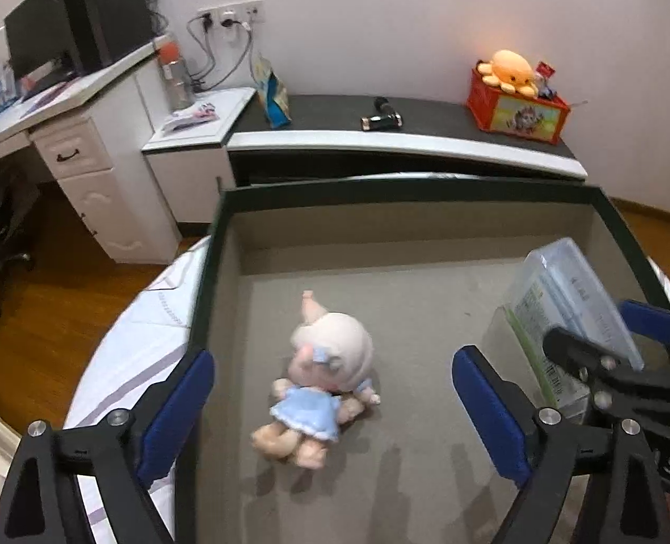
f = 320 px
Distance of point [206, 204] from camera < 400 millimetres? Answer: no
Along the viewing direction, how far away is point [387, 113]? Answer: approximately 90.2 centimetres
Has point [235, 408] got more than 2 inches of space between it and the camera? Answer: yes
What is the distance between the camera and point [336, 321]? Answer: approximately 14.3 centimetres
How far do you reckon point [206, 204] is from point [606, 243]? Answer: approximately 110.2 centimetres
